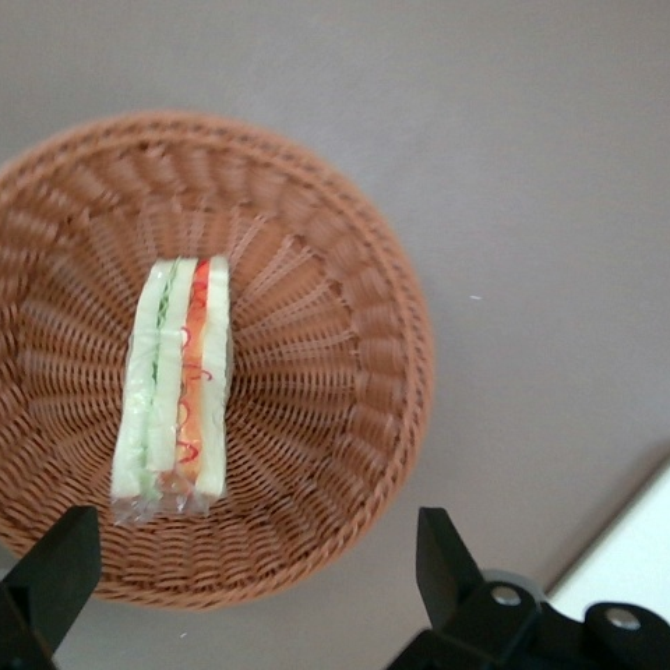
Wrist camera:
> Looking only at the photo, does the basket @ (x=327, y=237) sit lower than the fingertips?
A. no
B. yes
A
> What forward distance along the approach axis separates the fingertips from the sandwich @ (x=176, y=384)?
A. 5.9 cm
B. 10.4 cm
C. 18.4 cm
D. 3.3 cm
B
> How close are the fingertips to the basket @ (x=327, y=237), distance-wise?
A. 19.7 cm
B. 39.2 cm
A
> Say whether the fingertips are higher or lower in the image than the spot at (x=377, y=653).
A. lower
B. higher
B
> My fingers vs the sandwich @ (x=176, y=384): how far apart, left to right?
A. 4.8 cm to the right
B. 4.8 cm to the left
B
